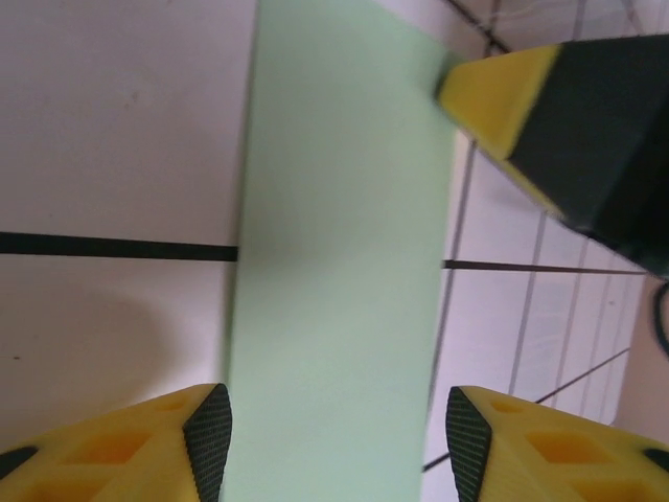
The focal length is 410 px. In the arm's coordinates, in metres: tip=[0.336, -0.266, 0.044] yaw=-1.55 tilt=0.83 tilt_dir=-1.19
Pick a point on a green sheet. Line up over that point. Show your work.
Green sheet: pixel (349, 156)
Spot straight below the gripper: (253, 358)
Error right in the image ≈ 0.038 m
Error up in the image ≈ 0.056 m
Image right, in the arm's axes = (cos(yaw), sin(yaw)) = (cos(-1.55), sin(-1.55)) = (0.021, -1.000)
Image up, in the arm's axes = (-sin(yaw), cos(yaw)) = (1.000, 0.021)
Move = error right × image right + error up × image up = 0.038 × (0.021, -1.000) + 0.056 × (1.000, 0.021) = (0.057, -0.037) m
New position = tip + move = (0.336, -0.266) + (0.057, -0.037) = (0.393, -0.303) m
Distance to move = √(0.057² + (-0.037)²) = 0.068 m
Lined up to begin with (within 0.02 m)? 0.068 ≥ 0.02, so no
